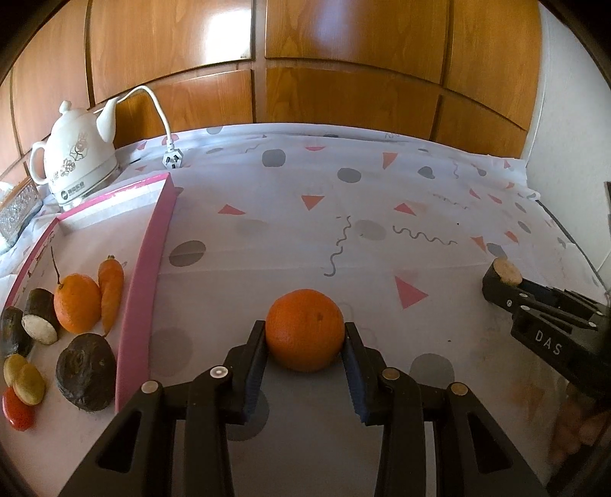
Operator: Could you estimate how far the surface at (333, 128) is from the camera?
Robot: about 0.386 m
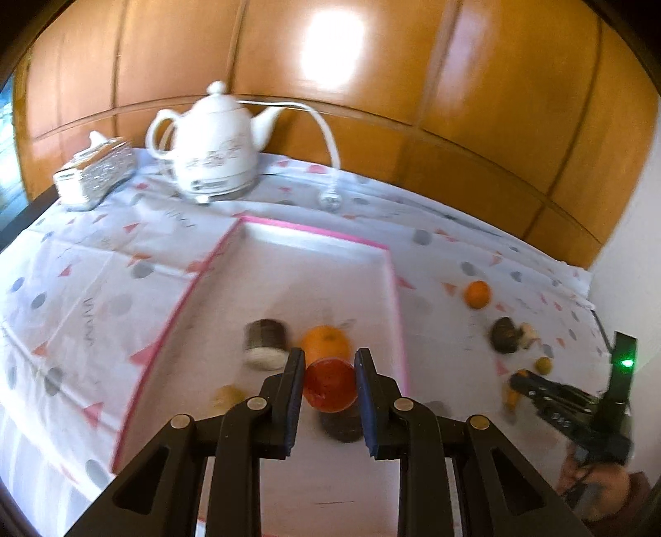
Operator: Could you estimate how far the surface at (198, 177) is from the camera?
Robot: about 0.324 m
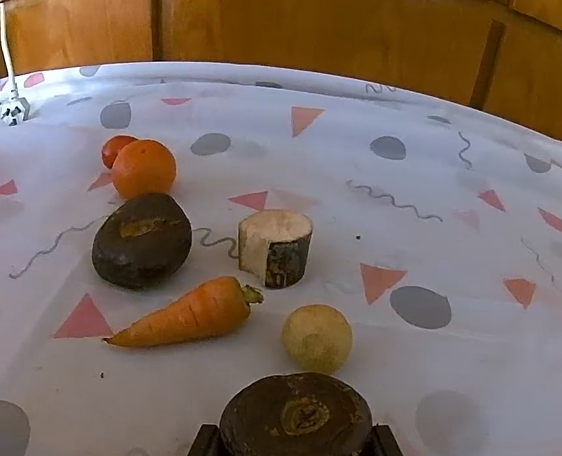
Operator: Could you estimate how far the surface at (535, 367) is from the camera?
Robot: about 0.148 m
